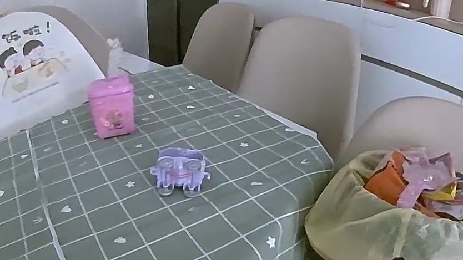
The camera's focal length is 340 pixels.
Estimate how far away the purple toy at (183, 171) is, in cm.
45.1
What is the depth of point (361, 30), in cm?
110.9
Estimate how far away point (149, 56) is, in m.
2.330
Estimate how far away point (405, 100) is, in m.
0.520
